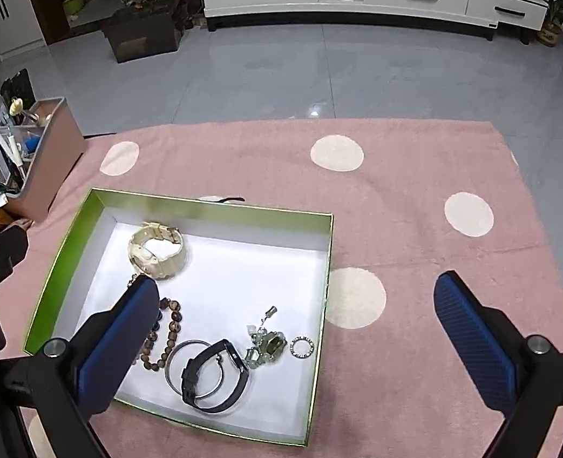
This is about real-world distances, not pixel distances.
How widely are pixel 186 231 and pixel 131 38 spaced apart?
5.048 feet

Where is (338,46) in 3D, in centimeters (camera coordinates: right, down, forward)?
(27.0, -87.2, 141.4)

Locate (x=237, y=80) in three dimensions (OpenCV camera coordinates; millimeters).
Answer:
(-194, -620, 1298)

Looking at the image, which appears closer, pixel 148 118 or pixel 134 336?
pixel 134 336

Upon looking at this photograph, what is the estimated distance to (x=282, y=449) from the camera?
0.262 metres

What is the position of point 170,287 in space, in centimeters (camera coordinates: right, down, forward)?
(-12.3, 6.7, 35.3)

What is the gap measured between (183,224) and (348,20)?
1.652 m

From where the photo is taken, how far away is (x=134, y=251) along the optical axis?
331 mm

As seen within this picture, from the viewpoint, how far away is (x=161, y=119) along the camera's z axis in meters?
1.197

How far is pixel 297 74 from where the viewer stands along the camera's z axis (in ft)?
4.264

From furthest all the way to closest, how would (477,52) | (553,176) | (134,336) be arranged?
(477,52)
(553,176)
(134,336)

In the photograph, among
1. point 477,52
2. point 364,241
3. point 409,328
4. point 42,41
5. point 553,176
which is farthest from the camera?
point 42,41

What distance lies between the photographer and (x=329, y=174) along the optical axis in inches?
16.69

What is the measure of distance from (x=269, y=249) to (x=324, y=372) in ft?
0.483

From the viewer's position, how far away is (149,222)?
1.240ft

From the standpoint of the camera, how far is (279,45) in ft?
4.710

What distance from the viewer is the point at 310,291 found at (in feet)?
1.126

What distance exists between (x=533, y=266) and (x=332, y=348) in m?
0.271

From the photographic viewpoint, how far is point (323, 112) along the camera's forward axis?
3.801 feet

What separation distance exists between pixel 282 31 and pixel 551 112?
1455mm

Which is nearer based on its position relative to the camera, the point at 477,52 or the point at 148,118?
the point at 148,118

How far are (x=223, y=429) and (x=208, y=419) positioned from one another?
1.6cm

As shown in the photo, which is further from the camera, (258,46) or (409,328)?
(258,46)
